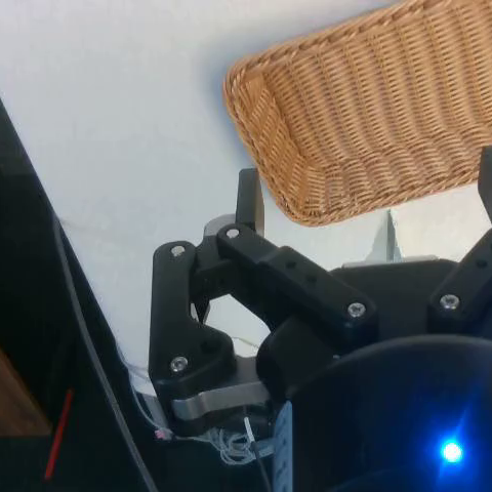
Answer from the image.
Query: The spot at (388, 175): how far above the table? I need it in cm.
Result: approx. 3.3 centimetres
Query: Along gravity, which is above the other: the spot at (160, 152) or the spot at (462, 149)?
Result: the spot at (462, 149)
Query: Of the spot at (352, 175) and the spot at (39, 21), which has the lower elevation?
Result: the spot at (39, 21)
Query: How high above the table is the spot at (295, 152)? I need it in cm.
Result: approx. 1.6 centimetres
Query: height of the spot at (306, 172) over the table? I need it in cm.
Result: approx. 1.9 centimetres
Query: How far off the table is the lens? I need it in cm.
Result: approx. 51.7 centimetres
